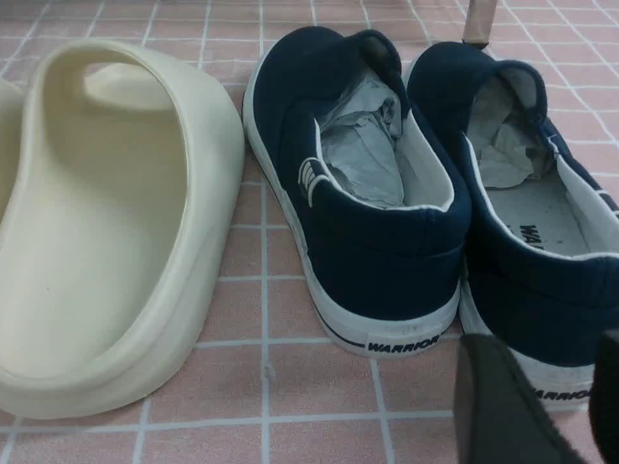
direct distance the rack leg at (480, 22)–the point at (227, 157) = 29 cm
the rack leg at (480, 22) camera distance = 50 cm
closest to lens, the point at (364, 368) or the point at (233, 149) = the point at (364, 368)
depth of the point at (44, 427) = 24 cm
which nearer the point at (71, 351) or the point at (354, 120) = the point at (71, 351)
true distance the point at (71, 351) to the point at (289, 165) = 13 cm
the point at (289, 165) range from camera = 29 cm
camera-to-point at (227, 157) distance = 33 cm
